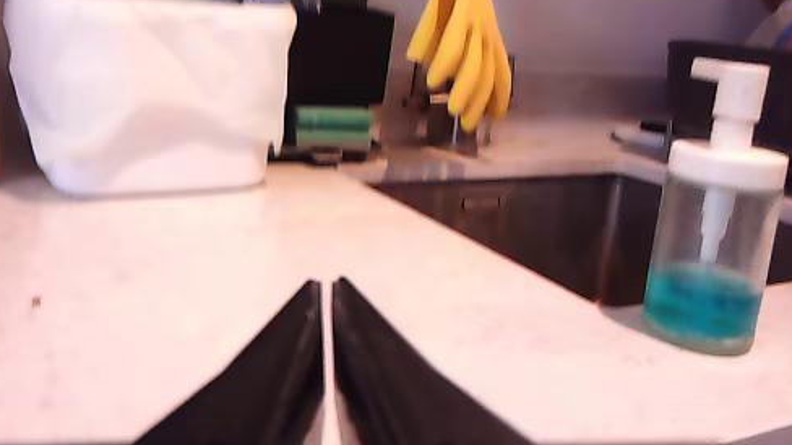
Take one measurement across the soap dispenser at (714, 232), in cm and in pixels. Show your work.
Real span ≈ 16.3 cm
Edges: (693, 348), (747, 64)
Span in the image = √((747 − 693)² + (348 − 64)²) = 289 px
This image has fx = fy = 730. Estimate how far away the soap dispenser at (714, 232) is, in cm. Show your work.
Distance = focal length × real span ÷ span in the image = 730 × 16.3 ÷ 289 = 41.2 cm
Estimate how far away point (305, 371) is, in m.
0.100
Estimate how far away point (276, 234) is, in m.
0.584
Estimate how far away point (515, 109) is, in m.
1.165
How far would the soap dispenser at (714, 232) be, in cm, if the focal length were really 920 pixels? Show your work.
Distance = focal length × real span ÷ span in the image = 920 × 16.3 ÷ 289 = 51.9 cm
